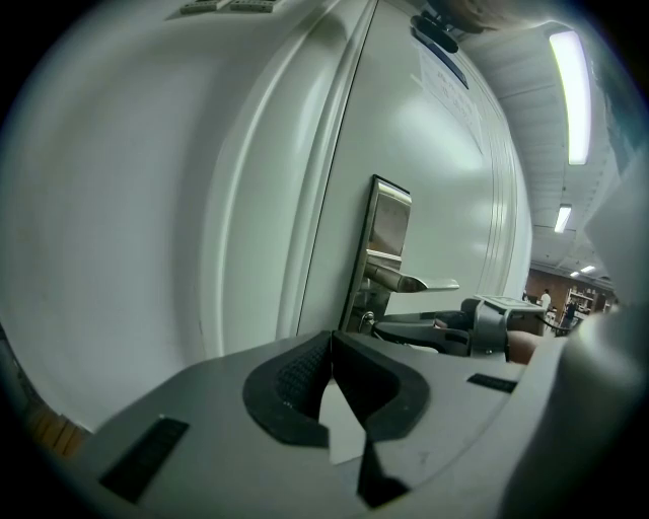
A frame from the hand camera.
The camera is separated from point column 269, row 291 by 159 millimetres.
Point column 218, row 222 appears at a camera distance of 122 millimetres.
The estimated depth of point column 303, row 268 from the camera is 176 millimetres.
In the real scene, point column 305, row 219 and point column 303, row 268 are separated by 56 millimetres, point to point.
